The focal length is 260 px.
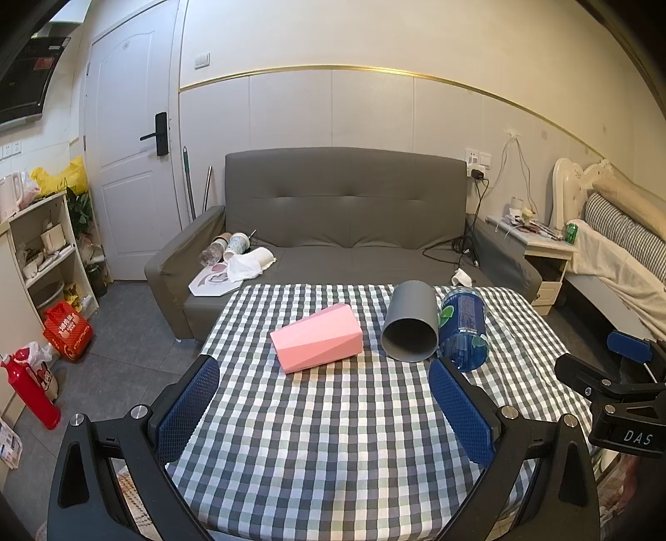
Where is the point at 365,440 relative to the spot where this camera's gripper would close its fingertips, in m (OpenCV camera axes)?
(0.040, 0.114, 0.081)

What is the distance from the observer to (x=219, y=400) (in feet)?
0.81

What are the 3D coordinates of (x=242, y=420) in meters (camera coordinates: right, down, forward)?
(-0.083, 0.138, 0.227)

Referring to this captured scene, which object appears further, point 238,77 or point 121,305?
point 121,305

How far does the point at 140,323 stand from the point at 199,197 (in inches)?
29.79

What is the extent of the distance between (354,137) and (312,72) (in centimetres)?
39.2

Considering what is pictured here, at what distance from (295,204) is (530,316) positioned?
0.98 m

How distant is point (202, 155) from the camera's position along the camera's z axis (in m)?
1.09

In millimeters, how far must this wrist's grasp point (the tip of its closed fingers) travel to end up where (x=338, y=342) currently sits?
147

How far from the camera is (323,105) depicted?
3.193ft

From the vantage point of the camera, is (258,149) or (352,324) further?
(258,149)

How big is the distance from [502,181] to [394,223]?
0.74 m

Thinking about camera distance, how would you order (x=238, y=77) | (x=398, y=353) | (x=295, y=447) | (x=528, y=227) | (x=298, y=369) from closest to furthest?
(x=295, y=447)
(x=298, y=369)
(x=398, y=353)
(x=238, y=77)
(x=528, y=227)

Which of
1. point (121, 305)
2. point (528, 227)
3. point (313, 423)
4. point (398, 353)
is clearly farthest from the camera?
point (121, 305)

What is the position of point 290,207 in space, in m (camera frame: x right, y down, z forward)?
(-0.149, -0.344, 1.094)

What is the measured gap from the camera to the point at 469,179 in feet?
3.49

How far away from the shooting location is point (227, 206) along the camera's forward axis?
1106 millimetres

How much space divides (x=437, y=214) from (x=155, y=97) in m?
1.63

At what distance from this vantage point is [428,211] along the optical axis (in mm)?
1076

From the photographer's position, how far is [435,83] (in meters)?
0.87

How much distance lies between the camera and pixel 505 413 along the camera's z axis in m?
0.06

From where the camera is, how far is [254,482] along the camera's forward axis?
17.0cm

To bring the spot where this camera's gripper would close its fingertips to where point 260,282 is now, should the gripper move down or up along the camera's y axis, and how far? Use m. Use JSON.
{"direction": "up", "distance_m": 0.044}

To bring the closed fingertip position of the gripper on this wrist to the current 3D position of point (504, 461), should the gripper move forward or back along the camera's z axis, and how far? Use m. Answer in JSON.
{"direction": "back", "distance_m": 0.088}

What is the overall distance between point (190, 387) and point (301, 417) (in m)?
0.19

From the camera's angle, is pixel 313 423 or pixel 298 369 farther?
pixel 298 369

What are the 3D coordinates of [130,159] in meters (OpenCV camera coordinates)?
(-1.146, -0.746, 1.062)
